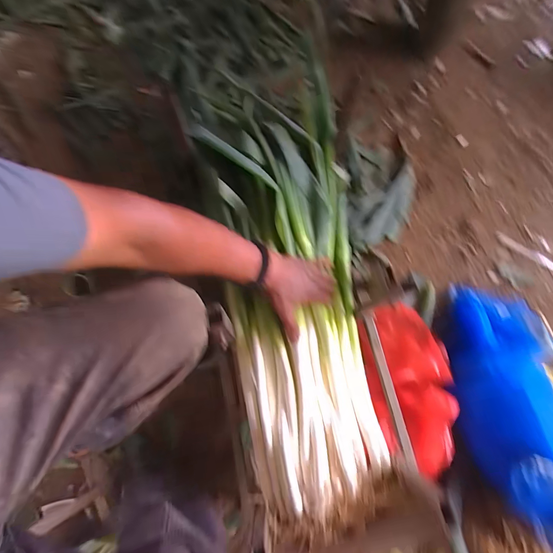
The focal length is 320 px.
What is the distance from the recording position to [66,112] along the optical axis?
37.51 inches

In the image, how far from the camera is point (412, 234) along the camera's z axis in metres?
0.907

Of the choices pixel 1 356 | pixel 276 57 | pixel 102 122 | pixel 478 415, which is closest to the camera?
pixel 1 356

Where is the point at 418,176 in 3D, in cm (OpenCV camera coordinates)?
(45.6, -32.2, 98.3)

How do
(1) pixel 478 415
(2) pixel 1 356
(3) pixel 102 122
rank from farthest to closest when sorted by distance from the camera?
(3) pixel 102 122 → (1) pixel 478 415 → (2) pixel 1 356

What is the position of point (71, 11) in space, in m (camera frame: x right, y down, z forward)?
(-0.645, -0.840, 1.017)

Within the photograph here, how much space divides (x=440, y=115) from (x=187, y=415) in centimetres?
122.7

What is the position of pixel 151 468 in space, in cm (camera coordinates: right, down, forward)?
(-26.5, 40.8, 69.3)

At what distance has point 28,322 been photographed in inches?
14.16

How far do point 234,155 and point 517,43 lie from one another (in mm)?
1440

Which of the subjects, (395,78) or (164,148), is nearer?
(164,148)

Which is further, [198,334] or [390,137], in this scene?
[390,137]

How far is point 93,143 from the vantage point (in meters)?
0.971

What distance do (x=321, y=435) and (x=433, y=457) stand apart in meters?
0.260

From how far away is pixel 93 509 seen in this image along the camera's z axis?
0.659 m

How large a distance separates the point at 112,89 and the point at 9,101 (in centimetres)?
30.0

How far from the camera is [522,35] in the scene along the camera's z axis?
4.138 feet

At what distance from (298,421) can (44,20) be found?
1399mm

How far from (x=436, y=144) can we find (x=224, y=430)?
42.38 inches

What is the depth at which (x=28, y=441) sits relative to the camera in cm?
35.4

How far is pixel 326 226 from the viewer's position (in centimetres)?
60.6

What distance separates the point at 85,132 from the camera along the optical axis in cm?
96.5
